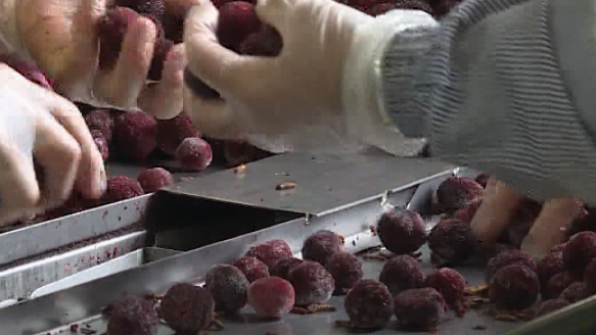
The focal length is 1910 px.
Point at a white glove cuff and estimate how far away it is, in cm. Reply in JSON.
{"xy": [370, 83], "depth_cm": 110.3}
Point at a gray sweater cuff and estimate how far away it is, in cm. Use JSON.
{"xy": [407, 80], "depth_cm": 108.6}
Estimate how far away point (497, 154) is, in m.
1.079
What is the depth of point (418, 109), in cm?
108.5
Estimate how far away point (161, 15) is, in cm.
141.4
